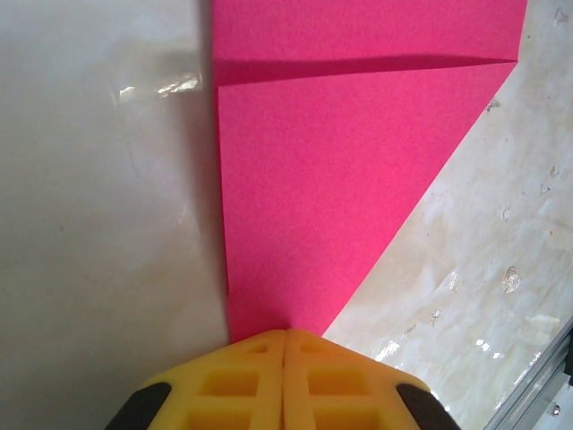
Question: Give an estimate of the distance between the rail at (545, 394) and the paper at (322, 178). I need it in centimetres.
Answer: 31.3

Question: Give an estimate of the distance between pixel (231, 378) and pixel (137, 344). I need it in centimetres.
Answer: 2.0

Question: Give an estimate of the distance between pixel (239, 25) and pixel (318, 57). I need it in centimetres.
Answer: 2.0

